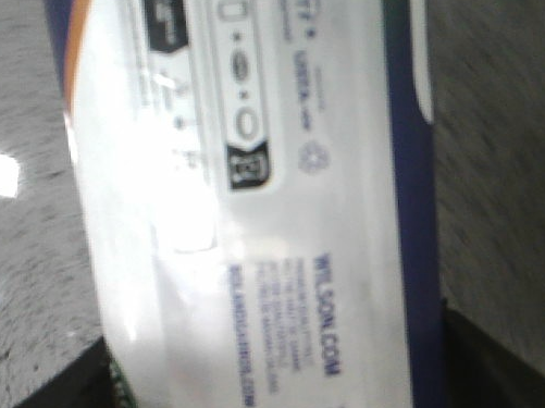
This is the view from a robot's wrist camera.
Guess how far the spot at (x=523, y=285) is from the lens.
7.3 in or so.
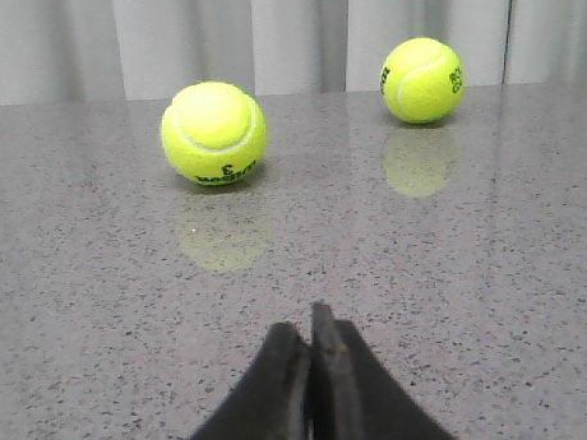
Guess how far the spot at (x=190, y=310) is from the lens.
11.6 in or so.
